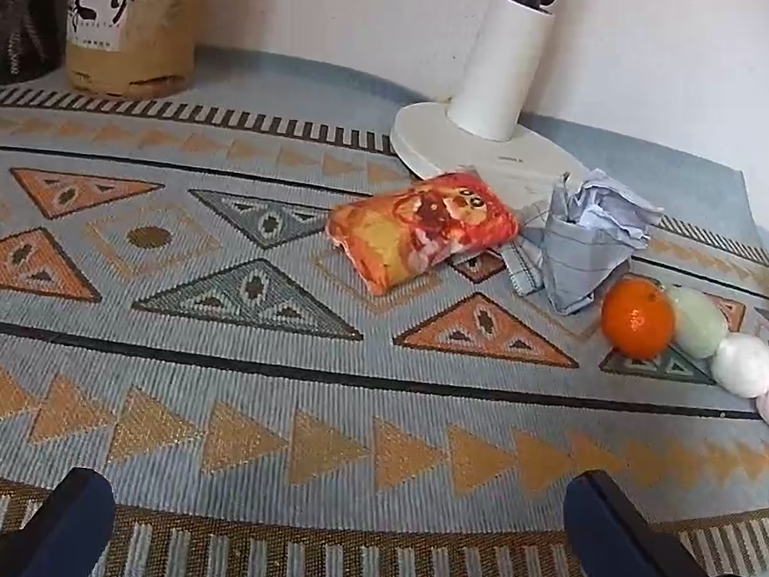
If this photo were printed on thin paper and viewed from the front, which side would the white desk lamp be on, right or left?
Right
Which of the packet @ (420, 225) or the white desk lamp has the larger y coordinate if y increases downward in the image?
The packet
If this photo were rotated 180 degrees, which would then sit nearer the top edge, the white desk lamp or the packet @ (420, 225)?
The packet
